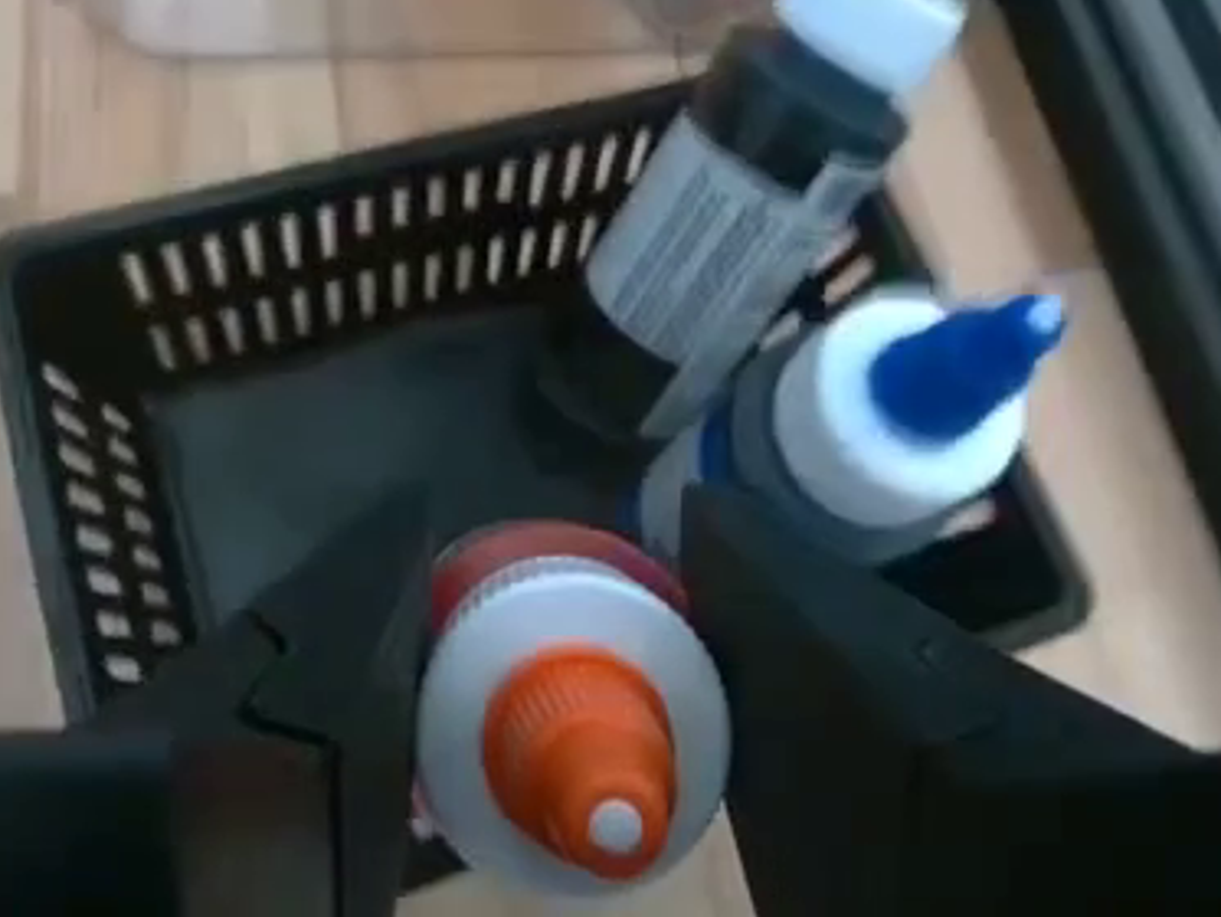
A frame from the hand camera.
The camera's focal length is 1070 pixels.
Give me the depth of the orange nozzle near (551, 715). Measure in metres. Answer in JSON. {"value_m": 0.082}
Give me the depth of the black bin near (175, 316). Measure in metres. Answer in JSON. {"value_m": 0.200}
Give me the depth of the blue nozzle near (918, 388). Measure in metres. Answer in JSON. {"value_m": 0.123}
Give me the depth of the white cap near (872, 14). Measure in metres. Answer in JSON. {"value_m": 0.160}
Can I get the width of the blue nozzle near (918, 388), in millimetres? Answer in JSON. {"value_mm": 12}
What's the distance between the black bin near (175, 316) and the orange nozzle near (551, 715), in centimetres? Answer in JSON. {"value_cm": 13.8}
